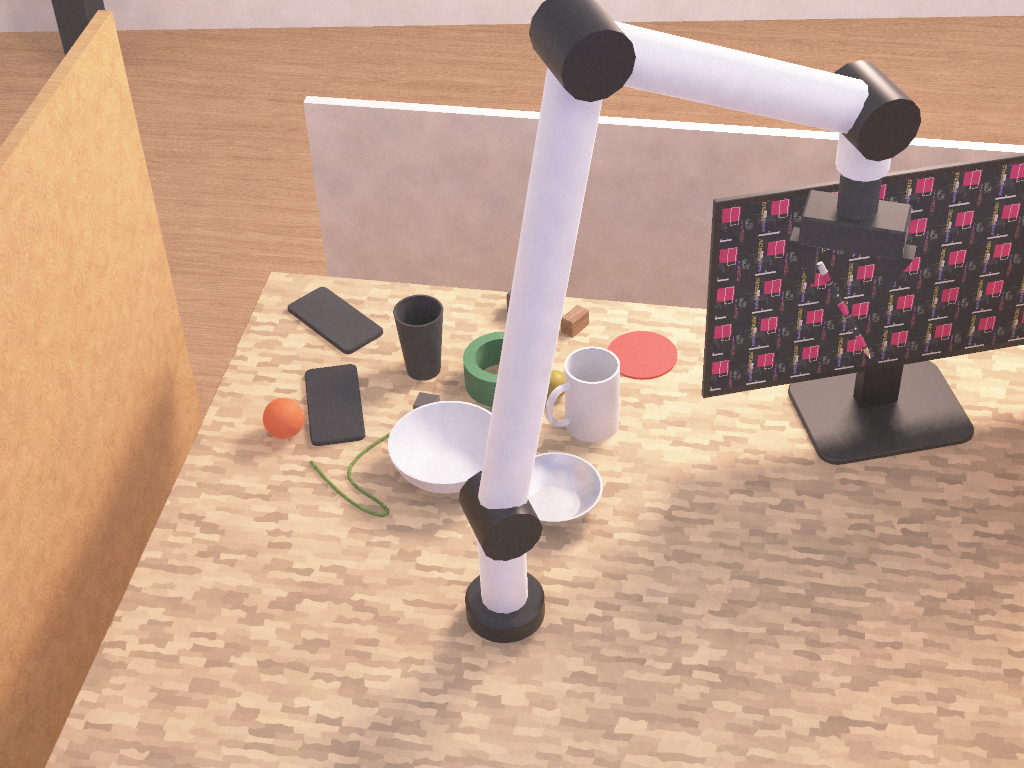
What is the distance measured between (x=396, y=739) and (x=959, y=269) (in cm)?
92.6

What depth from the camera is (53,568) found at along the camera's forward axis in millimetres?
2252

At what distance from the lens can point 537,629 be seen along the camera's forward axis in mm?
1983

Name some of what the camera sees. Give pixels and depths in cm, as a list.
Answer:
- bowl (440, 445): 222.2 cm
- phone (335, 320): 242.2 cm

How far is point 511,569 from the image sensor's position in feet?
6.277

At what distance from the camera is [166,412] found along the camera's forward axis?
2.624m

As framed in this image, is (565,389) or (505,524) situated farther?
(565,389)

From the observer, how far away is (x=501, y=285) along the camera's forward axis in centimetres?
283.8

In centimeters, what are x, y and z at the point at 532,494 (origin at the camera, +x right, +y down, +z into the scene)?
(2.7, 14.6, 215.0)

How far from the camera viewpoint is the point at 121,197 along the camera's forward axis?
93.06 inches

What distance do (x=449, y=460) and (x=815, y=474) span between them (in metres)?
0.489

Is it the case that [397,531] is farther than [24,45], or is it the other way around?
[24,45]

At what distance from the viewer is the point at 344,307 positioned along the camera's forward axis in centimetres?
244.4

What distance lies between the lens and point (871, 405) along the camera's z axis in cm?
224.4

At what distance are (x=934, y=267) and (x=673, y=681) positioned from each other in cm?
63.0

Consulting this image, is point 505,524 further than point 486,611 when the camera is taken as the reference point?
No

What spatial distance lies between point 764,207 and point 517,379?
431 millimetres

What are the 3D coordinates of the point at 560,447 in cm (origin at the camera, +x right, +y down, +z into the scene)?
(6.6, 8.6, 222.0)
